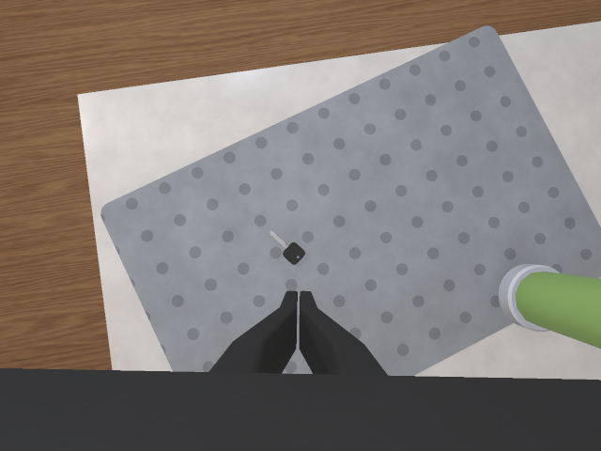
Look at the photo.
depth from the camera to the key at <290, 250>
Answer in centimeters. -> About 38.8 cm
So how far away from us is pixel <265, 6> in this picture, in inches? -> About 41.7 in
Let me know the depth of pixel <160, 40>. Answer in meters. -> About 1.043 m
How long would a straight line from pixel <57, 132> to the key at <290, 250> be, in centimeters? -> About 113.7 cm
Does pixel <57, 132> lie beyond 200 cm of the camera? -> No
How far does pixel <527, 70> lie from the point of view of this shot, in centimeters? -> About 41.5 cm
